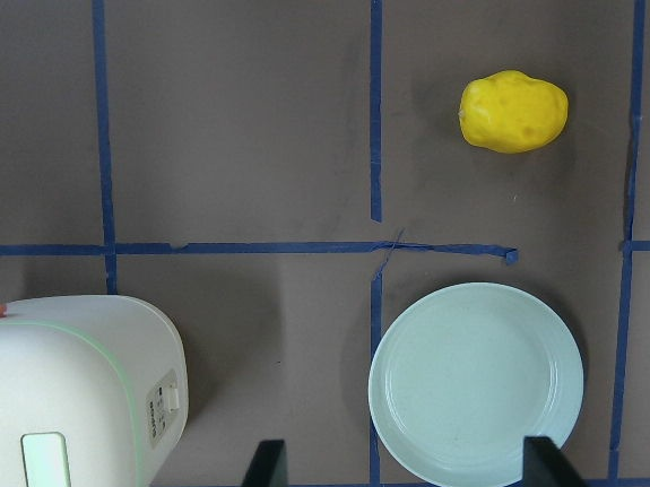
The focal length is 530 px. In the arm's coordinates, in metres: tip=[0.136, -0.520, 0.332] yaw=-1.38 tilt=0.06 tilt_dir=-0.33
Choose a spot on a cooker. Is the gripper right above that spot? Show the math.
Cooker: pixel (101, 385)
Spot straight below the gripper: (367, 309)
Gap right in the picture ≈ -0.173 m
Gap up in the picture ≈ -0.022 m
Picture right, in the arm's axes = (cos(yaw), sin(yaw)) = (cos(-1.38), sin(-1.38)) = (0.190, -0.982)
Picture up, in the arm's axes = (-sin(yaw), cos(yaw)) = (0.982, 0.190)
Move = gap right × picture right + gap up × picture up = -0.173 × (0.190, -0.982) + (-0.022) × (0.982, 0.190) = (-0.054, 0.166) m
Target = tip + move = (0.136, -0.520) + (-0.054, 0.166) = (0.082, -0.354) m
Distance to move = √((-0.054)² + 0.166²) = 0.175 m
Lined up (within 0.02 m)? 0.175 ≥ 0.02, so no
